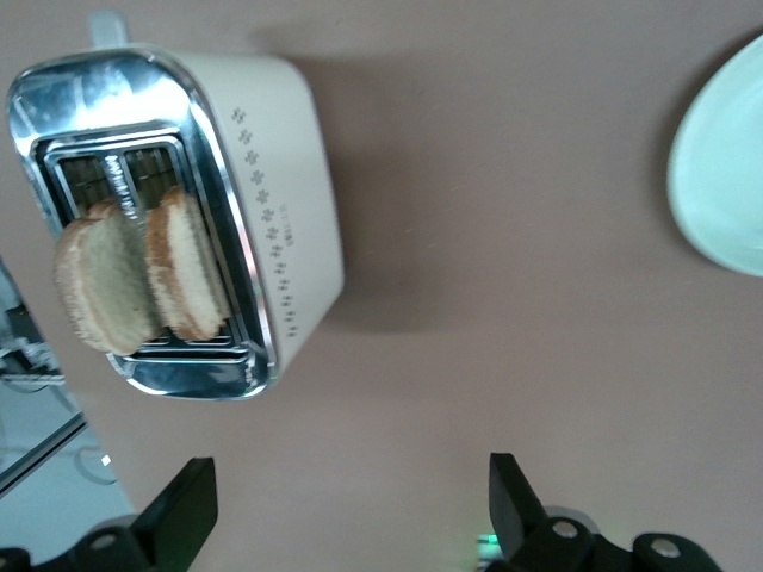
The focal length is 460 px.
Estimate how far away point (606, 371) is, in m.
0.474
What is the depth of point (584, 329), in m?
0.460
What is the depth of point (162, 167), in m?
0.288
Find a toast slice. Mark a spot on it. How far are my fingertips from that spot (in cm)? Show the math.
Where the fingertips would meet: at (356, 465), depth ≈ 16.4 cm
Toast slice: at (184, 277), depth ≈ 28.2 cm
Forward = object depth − fingertip depth = 28.2 − 16.4 = 11.8 cm
Right of the fingertips ≈ -11.3 cm
Down from the fingertips ≈ -7.1 cm
Straight-line distance = √(forward² + right² + down²) = √(11.8² + (-11.3)² + (-7.1)²) = 17.8 cm
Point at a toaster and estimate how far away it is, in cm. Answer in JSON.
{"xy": [123, 119], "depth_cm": 27.2}
